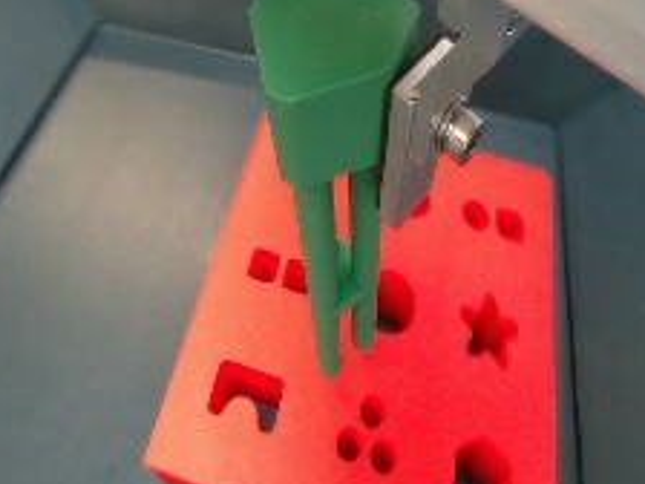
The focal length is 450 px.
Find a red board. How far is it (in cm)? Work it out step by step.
Position in the image: (430, 462)
Endpoints: (187, 334), (555, 385)
Size in the image = √((555 − 187)² + (385 − 334)²) = 372 px
Real size ≈ 23.2 cm
Distance from the camera = focal length × real size / size in the image = 450 × 23.2 / 372 = 28.1 cm
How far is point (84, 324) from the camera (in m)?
0.343
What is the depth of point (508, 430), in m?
0.265
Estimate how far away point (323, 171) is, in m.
0.130
